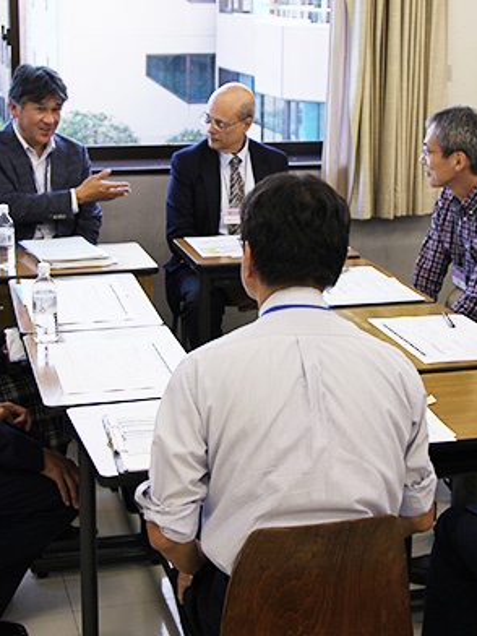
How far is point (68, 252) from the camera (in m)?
3.75
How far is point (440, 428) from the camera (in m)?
2.30
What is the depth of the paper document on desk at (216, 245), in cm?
406.2
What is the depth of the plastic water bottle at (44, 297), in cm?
303.7
